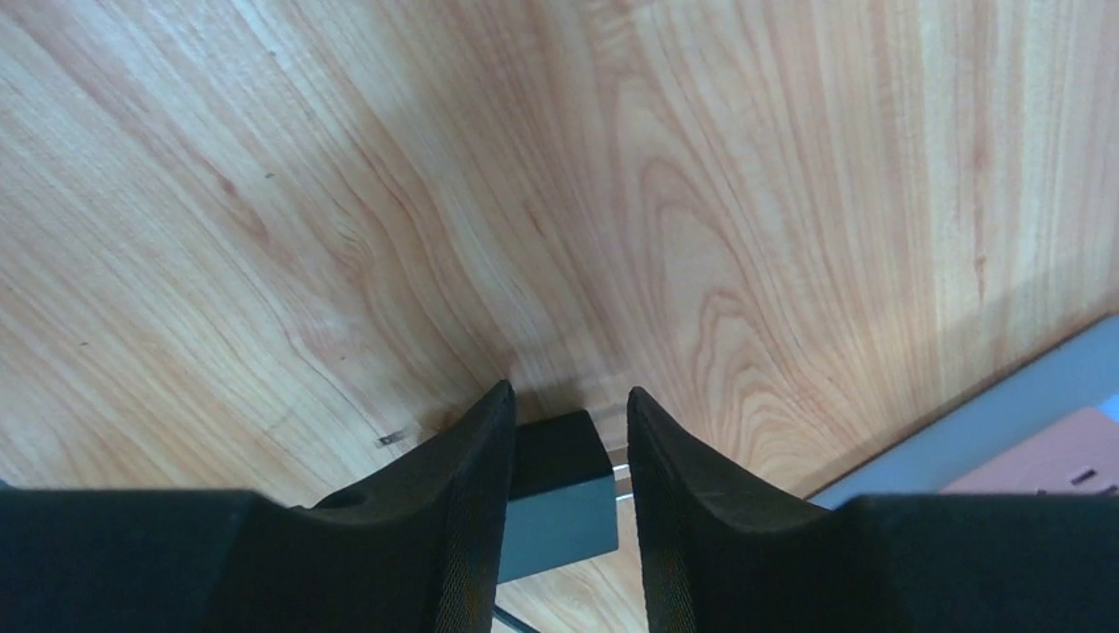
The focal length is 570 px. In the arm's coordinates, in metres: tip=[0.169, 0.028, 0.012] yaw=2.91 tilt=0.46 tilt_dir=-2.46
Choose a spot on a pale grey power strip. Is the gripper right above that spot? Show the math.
Pale grey power strip: at (1066, 383)
Spot straight below the gripper: (560, 378)
Error right in the picture ≈ 0.179 m
Error up in the picture ≈ -0.023 m
Picture right, in the arm's axes = (cos(yaw), sin(yaw)) = (cos(2.91), sin(2.91)) = (-0.973, 0.230)
Picture up, in the arm's axes = (-sin(yaw), cos(yaw)) = (-0.230, -0.973)
Move = error right × picture right + error up × picture up = 0.179 × (-0.973, 0.230) + (-0.023) × (-0.230, -0.973) = (-0.169, 0.064) m
New position = tip + move = (0.169, 0.028) + (-0.169, 0.064) = (0.000, 0.092) m
Length of the move = √((-0.169)² + 0.064²) = 0.181 m
Lined up (within 0.02 m)? 0.181 ≥ 0.02, so no
